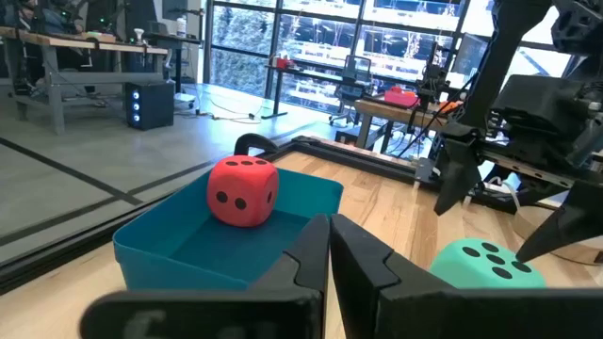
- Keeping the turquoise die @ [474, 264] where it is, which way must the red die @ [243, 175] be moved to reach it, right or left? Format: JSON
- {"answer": "right"}
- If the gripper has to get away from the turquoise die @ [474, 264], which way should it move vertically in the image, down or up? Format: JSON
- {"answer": "up"}
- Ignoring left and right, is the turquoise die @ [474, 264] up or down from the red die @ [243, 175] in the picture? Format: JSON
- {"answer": "down"}
